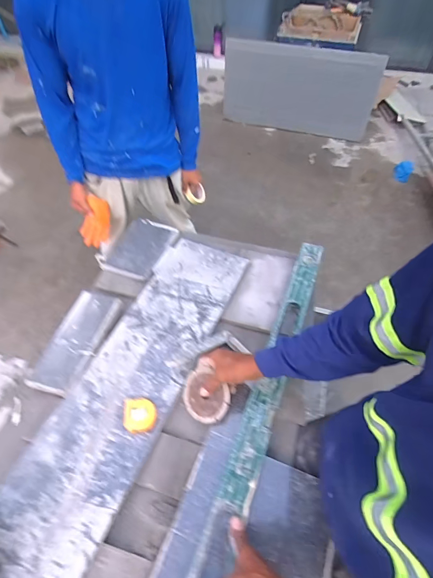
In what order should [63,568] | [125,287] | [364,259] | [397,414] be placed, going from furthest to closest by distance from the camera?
[364,259]
[125,287]
[63,568]
[397,414]

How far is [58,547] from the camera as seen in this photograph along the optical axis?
55.0 cm

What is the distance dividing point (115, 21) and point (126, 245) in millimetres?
572

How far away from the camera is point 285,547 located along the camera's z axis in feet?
1.788

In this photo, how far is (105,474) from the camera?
615 mm

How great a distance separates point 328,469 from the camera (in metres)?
0.528

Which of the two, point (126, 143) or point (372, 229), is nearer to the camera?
point (126, 143)

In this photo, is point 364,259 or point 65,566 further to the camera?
point 364,259

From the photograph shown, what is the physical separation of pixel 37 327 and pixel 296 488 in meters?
1.507

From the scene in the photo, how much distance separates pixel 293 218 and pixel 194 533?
6.385ft

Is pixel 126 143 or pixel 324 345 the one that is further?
pixel 126 143

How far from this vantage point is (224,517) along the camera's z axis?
554mm

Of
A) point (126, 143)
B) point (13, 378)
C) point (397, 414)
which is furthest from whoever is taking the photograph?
point (13, 378)

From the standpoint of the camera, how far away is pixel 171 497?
621 millimetres

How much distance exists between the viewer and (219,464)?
618 mm

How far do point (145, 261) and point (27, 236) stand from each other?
1.474 meters

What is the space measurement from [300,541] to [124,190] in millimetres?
1113

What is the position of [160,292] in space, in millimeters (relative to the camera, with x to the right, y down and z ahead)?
(-143, 9, 867)

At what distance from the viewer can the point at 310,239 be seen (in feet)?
7.214

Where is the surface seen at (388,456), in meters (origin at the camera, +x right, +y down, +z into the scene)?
(0.191, 0.187, 0.377)

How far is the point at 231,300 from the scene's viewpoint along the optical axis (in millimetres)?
865

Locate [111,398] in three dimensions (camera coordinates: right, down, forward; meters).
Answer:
(-0.216, 0.226, 0.697)

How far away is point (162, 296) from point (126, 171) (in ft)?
1.732
